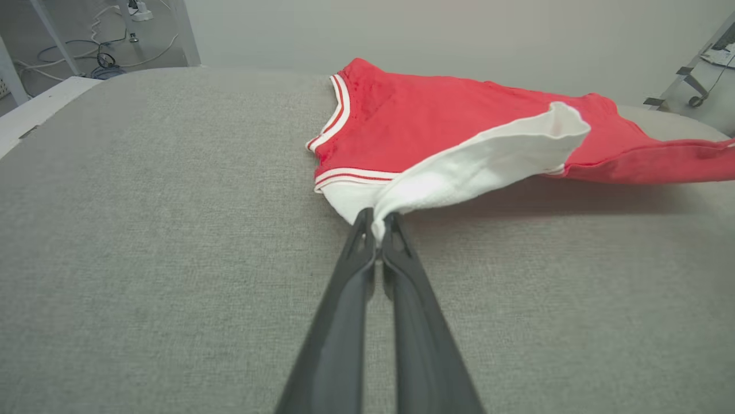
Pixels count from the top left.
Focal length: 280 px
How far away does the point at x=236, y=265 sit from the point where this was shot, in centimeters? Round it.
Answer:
About 19 centimeters
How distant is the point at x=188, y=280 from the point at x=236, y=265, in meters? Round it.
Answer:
About 0.03 meters
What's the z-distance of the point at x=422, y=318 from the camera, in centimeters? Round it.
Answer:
About 7 centimeters
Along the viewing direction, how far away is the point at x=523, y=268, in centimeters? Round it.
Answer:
About 21 centimeters
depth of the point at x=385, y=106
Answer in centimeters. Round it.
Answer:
About 32 centimeters
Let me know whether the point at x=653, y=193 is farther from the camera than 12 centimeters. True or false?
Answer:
True
